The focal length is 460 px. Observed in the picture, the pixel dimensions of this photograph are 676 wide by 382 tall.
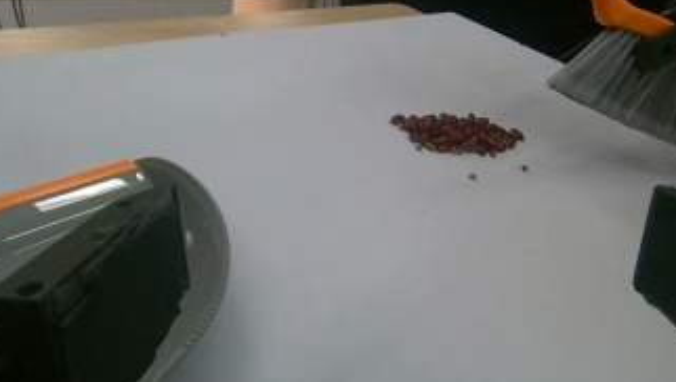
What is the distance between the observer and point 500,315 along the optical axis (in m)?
0.222

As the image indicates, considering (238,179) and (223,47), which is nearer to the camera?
(238,179)

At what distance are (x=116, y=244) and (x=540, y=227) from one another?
27.3cm

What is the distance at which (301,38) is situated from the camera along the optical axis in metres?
0.483

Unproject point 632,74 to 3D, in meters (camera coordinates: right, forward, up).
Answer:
(0.223, 0.331, 0.088)

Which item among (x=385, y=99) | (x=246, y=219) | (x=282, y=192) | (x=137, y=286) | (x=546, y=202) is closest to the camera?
(x=137, y=286)

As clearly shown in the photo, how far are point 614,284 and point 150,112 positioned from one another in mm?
311

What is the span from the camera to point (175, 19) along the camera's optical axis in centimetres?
50.8

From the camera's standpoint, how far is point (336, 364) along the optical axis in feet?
0.610

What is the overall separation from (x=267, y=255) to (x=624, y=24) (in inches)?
11.83

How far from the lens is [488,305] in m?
0.226

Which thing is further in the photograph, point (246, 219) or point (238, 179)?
point (238, 179)

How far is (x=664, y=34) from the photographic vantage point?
0.313m

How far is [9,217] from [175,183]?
7.2 centimetres

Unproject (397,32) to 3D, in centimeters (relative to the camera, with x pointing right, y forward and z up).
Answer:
(7.6, 56.8, 19.9)

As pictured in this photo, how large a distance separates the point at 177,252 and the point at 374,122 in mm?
286

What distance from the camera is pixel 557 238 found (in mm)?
282

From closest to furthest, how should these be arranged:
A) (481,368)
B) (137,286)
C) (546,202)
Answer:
(137,286)
(481,368)
(546,202)

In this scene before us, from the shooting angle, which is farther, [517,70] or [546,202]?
[517,70]

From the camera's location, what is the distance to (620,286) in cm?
25.4

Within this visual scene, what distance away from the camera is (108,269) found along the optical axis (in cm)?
6.7

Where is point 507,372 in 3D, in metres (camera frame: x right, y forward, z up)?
(0.074, 0.196, -0.080)

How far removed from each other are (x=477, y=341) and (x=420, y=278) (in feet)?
0.138
